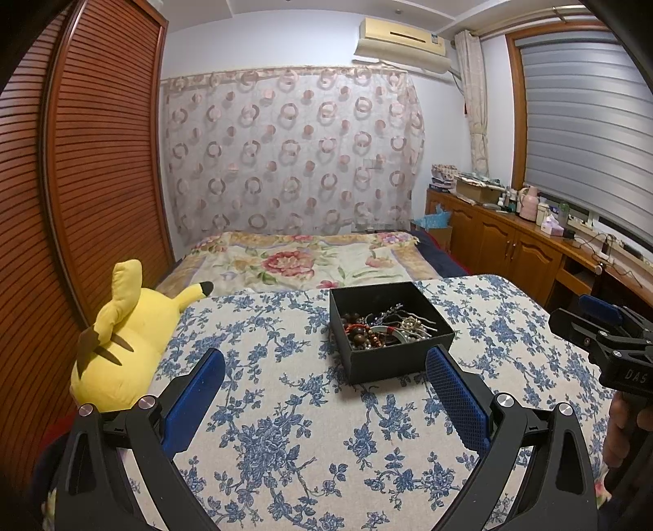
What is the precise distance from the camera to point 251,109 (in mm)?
1652

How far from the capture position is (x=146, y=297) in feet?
1.730

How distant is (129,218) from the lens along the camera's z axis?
77.7 centimetres

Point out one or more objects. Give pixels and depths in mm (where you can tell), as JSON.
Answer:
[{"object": "yellow plush toy", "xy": [122, 339], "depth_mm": 418}, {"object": "louvred wooden wardrobe", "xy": [94, 163]}, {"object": "air conditioner", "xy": [402, 41]}, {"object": "black box", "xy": [391, 331], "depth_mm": 316}, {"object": "bed", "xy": [309, 257], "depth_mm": 1273}]

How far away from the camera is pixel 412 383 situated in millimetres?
266

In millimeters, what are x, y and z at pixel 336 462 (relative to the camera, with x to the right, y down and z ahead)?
(9, 168, 185)

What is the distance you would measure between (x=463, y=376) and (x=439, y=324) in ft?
0.760

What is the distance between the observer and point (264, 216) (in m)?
2.088

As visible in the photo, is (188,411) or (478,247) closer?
(188,411)

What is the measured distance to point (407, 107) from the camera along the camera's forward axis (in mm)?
1778

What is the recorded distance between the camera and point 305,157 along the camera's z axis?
192.1cm

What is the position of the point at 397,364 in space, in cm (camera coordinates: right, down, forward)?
(7.9, 9.6, 26.1)

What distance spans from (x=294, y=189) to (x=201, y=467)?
6.858 feet

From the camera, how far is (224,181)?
188.7cm

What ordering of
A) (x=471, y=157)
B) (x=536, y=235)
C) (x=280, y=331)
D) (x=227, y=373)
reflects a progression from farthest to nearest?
(x=471, y=157), (x=536, y=235), (x=280, y=331), (x=227, y=373)

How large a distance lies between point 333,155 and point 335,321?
77.03 inches

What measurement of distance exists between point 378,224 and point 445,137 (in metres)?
1.129

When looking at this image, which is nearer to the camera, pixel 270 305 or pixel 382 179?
pixel 270 305
